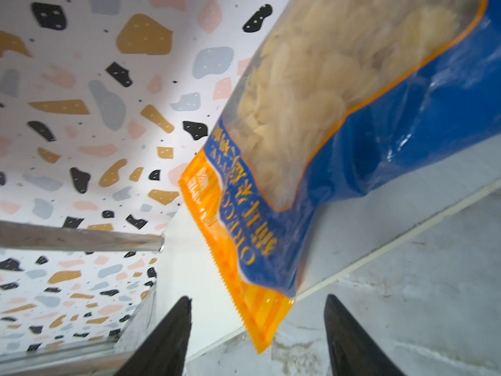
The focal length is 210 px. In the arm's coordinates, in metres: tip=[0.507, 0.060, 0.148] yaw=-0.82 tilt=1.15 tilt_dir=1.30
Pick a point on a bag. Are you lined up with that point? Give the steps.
Bag: pixel (375, 85)
Going straight down, the gripper lands at: (375, 297)
Gap right in the image ≈ 0.066 m
Gap up in the image ≈ 0.074 m
Image right, in the arm's axes = (cos(yaw), sin(yaw)) = (cos(-0.82), sin(-0.82)) = (0.682, -0.731)
Image up, in the arm's axes = (-sin(yaw), cos(yaw)) = (0.731, 0.682)
Move = gap right · image right + gap up · image up = 0.066 · (0.682, -0.731) + 0.074 · (0.731, 0.682) = (0.099, 0.002) m
Target = tip + move = (0.507, 0.060) + (0.099, 0.002) = (0.606, 0.062) m
Length of the move = √(0.099² + 0.002²) = 0.099 m
Lined up (within 0.02 m)? 0.099 ≥ 0.02, so no
